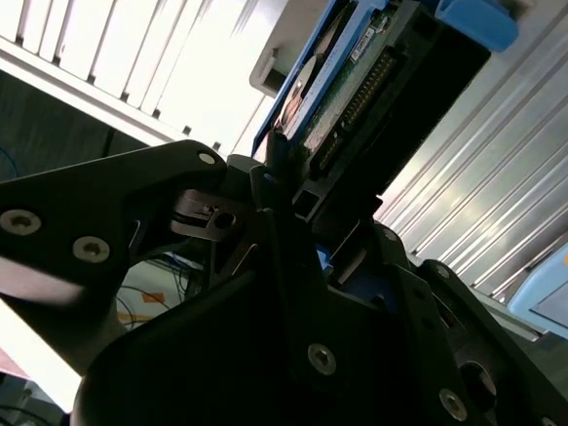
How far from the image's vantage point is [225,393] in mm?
62

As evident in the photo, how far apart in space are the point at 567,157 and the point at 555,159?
0.014 metres

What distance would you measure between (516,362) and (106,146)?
142.5 centimetres

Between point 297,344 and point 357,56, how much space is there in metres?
0.099

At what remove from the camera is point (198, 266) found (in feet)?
4.312

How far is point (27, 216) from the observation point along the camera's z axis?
0.071 m

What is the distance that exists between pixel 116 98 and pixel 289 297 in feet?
1.437

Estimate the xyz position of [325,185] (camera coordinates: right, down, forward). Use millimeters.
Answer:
(14, -9, 125)

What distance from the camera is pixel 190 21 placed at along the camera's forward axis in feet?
1.294

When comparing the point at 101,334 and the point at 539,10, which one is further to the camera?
the point at 539,10

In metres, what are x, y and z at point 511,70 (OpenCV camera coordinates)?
(0.251, -0.157, 0.419)

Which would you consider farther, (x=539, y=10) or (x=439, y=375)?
(x=539, y=10)

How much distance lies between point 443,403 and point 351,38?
0.391 feet

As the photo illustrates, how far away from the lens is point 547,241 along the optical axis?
54.6cm

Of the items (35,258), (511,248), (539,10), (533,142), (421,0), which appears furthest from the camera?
(511,248)

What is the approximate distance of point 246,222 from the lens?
0.379 ft

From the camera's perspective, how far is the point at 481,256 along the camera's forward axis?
1.843 feet

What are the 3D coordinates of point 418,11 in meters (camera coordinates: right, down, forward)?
(0.035, -0.053, 0.099)

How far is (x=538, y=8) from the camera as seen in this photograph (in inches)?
15.19

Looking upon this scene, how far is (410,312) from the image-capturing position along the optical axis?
90 millimetres

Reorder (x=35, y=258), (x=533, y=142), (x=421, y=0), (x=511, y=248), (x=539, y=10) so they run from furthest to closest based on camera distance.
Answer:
(x=511, y=248) → (x=533, y=142) → (x=539, y=10) → (x=421, y=0) → (x=35, y=258)

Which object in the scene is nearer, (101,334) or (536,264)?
(101,334)

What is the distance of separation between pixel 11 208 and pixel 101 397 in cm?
4.0
